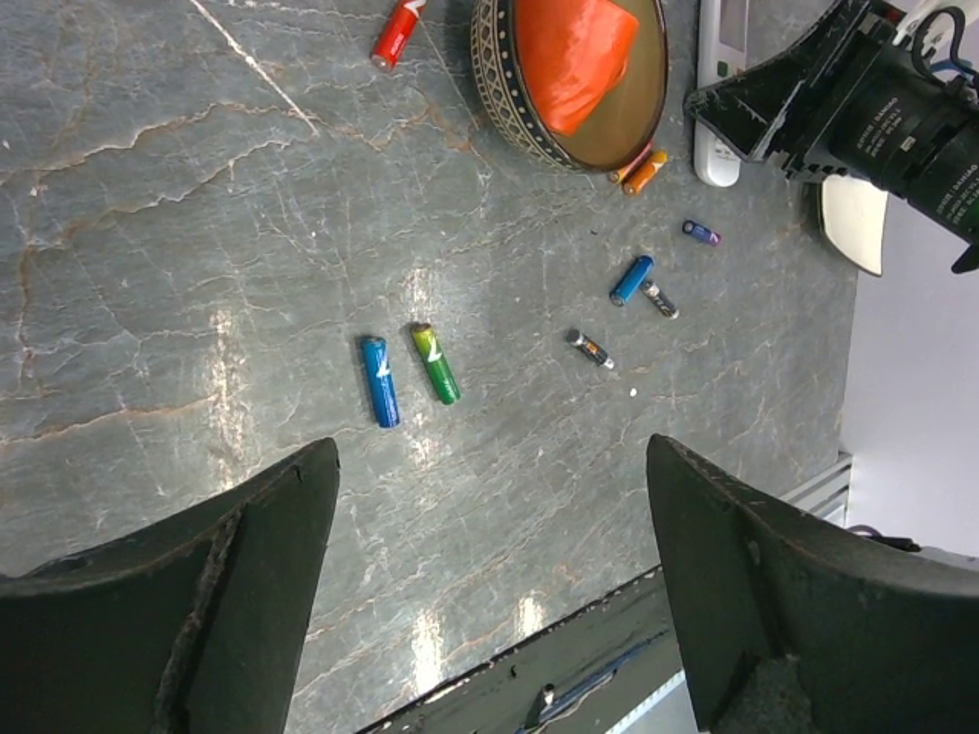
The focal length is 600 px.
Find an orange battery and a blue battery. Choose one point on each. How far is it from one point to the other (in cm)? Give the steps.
Orange battery: at (637, 182), depth ≈ 38.6 cm
Blue battery: at (372, 347), depth ≈ 27.1 cm
Gap in the image plane ≈ 18.3 cm
Depth gap = 38.6 − 27.1 = 11.5 cm
Total distance = √(gap in the image plane² + depth gap²) = √(18.3² + 11.5²) = 21.6 cm
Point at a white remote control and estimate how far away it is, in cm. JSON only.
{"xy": [722, 60], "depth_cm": 43.1}
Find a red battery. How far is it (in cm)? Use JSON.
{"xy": [403, 29], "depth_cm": 25.8}
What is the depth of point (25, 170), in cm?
18.7
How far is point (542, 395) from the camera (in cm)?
36.4
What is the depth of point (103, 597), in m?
0.061
